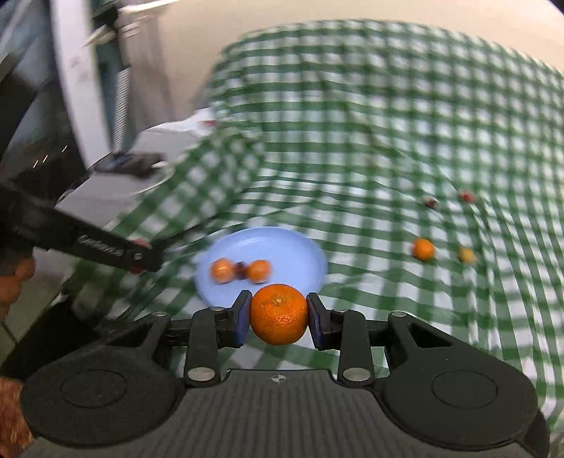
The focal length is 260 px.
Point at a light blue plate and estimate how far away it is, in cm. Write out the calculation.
Position in the image: (298, 263)
Edges: (196, 273), (324, 255)
Size in pixels = sqrt((324 - 196)^2 + (273 - 255)^2) = 129 px
Physical size ≈ 20.6 cm
Depth = focal length * physical size / size in pixels = 260 * 20.6 / 129 = 41.5 cm
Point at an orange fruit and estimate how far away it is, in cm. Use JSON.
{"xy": [423, 250], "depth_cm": 40.9}
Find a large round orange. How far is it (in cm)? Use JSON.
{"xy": [279, 307], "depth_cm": 12.6}
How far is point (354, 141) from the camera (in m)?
0.64
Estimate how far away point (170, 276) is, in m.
0.43
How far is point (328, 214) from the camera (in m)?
0.54
